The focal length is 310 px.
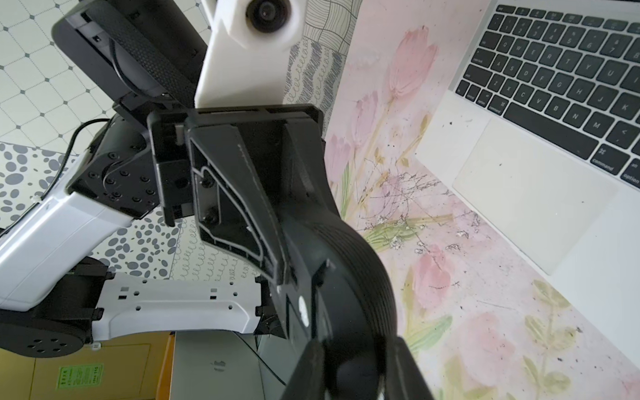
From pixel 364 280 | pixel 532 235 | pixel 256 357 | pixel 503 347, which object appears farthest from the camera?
pixel 256 357

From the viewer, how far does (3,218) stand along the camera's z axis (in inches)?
24.95

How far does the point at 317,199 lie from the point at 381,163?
1.220 ft

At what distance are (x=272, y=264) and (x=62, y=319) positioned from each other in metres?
0.374

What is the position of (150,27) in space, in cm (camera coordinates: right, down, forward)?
(-10.4, -10.0, 19.6)

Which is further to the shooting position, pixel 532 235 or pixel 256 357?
pixel 256 357

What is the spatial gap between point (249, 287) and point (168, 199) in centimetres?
35.5

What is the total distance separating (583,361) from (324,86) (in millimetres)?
664

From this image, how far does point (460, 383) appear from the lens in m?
0.323

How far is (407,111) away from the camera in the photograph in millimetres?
460

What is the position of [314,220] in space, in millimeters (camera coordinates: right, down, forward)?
(-2, 7, 126)

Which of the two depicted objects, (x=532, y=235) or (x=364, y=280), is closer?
(x=364, y=280)

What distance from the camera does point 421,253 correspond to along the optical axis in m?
0.399

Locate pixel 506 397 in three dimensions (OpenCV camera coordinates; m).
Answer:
(0.172, 0.168, 0.277)

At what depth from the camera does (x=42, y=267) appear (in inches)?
12.86

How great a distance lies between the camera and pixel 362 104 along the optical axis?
588 mm

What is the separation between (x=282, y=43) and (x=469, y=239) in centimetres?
28.5

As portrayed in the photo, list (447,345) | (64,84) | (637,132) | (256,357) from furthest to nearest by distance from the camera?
(256,357) → (64,84) → (447,345) → (637,132)

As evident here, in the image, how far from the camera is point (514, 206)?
10.99 inches

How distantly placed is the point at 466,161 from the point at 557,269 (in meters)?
0.139

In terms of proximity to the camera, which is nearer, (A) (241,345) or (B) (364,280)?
(B) (364,280)

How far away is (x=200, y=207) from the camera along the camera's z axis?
17.4cm

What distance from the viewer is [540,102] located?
0.266 meters
